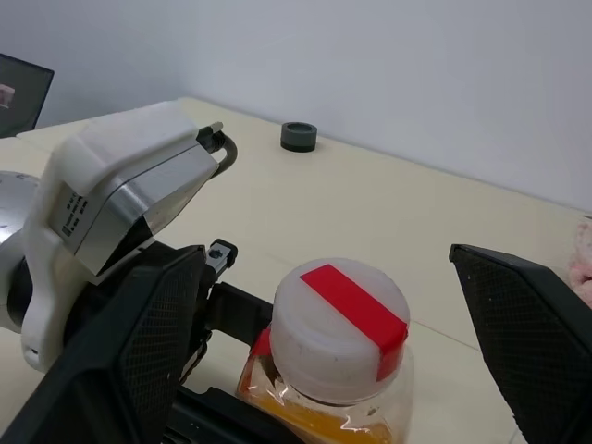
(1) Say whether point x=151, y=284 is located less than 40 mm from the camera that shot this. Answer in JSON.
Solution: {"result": false}
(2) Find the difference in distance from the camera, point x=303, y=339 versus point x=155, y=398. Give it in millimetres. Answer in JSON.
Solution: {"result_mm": 29}
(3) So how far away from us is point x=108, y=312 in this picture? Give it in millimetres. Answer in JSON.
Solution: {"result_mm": 65}
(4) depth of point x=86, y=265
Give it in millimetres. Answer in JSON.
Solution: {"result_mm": 116}
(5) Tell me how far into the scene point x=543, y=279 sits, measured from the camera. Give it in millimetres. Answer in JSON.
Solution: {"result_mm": 73}
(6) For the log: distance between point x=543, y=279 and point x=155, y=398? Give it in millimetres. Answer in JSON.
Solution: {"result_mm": 81}
